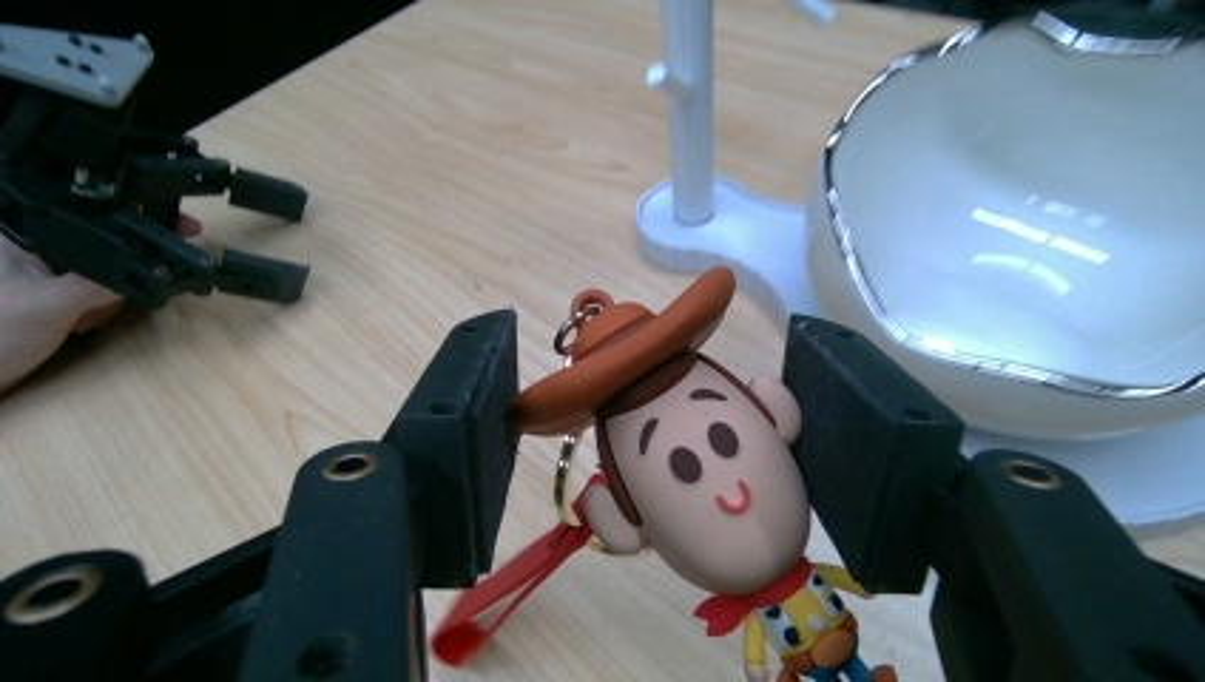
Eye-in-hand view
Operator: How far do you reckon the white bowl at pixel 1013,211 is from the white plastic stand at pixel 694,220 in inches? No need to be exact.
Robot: Roughly 5 in.
